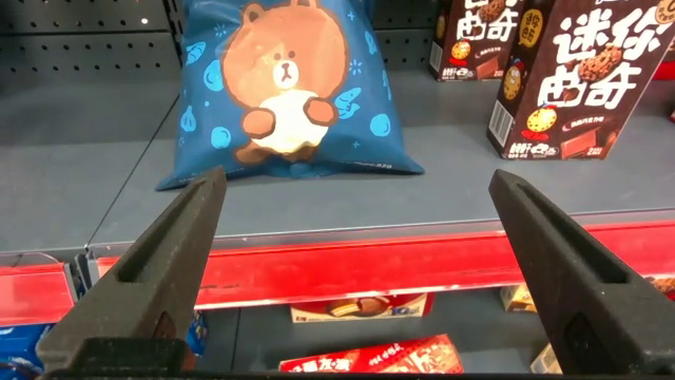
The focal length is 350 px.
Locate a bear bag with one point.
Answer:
[290, 90]

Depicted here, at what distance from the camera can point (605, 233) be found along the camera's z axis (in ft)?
0.756
